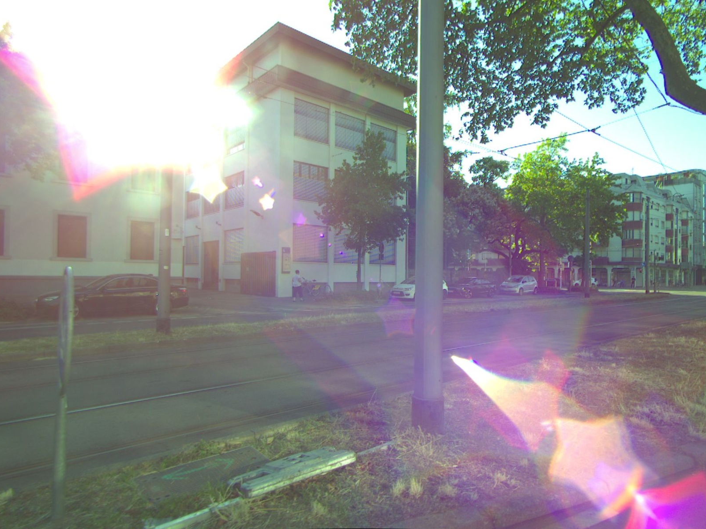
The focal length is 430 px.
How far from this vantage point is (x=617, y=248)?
226 feet

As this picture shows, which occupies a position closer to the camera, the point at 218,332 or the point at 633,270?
the point at 218,332

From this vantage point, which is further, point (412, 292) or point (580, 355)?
point (580, 355)

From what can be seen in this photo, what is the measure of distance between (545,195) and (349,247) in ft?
57.6

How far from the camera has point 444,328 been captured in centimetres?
1156

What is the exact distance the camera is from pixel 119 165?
805 inches

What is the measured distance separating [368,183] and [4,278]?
16821 millimetres

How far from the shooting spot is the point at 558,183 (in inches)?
1504

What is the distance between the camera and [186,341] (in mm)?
9222

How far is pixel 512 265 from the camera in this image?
143 ft

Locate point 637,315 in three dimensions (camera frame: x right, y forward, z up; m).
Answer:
(10.23, 15.40, -1.75)

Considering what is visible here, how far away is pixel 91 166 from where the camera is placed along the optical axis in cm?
1970

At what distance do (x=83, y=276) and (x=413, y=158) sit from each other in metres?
20.3

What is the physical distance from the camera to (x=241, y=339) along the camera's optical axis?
381 inches

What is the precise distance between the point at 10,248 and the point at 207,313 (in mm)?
9385

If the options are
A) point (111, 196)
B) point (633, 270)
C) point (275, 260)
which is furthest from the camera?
point (633, 270)

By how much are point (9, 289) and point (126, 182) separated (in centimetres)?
637

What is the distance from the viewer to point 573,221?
4197 cm

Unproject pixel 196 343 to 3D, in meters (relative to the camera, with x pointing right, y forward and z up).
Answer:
(-3.28, 9.16, -1.58)

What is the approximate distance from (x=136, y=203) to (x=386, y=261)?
17182 millimetres

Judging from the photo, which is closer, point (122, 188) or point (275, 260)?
point (122, 188)

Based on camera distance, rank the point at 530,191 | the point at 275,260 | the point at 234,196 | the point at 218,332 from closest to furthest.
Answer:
the point at 218,332 < the point at 275,260 < the point at 234,196 < the point at 530,191

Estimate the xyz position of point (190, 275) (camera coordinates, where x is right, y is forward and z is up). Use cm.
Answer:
(-1366, 3683, -92)
